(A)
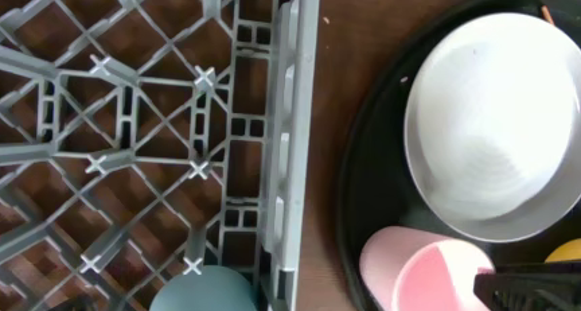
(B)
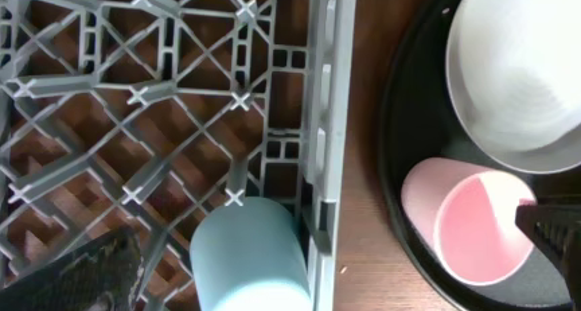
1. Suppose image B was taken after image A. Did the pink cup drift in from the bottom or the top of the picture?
The bottom
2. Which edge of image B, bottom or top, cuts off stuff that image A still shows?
Top
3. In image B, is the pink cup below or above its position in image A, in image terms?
Above
